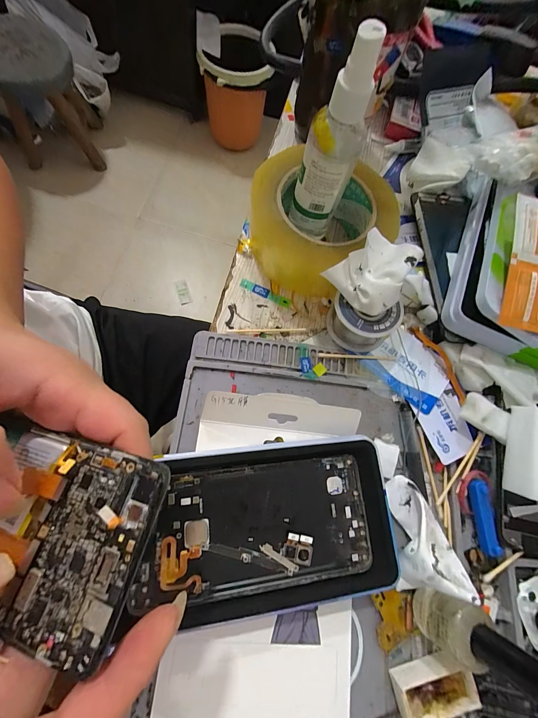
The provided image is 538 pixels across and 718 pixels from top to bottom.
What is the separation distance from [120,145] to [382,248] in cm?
145.3

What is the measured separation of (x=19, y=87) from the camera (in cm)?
83.1

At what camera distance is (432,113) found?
12.39 inches

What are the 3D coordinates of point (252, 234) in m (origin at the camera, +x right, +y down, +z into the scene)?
(-0.016, -0.115, 0.262)

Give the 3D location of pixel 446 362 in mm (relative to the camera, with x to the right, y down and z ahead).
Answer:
(157, 3, 250)

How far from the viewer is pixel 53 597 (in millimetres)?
107

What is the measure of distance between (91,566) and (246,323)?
0.181 metres

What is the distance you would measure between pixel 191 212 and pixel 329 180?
1.113m

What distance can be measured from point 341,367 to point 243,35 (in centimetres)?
143.4

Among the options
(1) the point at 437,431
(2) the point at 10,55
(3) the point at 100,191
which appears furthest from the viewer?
(3) the point at 100,191

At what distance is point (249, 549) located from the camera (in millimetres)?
186

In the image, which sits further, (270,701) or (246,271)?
(246,271)

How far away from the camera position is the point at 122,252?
3.530ft

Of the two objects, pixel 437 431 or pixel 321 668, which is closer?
pixel 321 668

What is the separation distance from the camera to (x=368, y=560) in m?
0.193

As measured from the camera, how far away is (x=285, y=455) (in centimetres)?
19.9

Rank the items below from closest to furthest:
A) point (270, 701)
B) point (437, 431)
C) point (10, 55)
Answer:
1. point (270, 701)
2. point (437, 431)
3. point (10, 55)

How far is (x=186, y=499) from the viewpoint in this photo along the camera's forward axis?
0.619ft

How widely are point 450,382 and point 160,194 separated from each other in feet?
4.199

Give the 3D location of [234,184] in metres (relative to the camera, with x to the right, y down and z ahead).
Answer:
(-0.144, -0.735, 1.198)

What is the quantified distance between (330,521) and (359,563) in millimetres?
31

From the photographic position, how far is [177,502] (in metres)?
0.187

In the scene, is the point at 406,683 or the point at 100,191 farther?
the point at 100,191
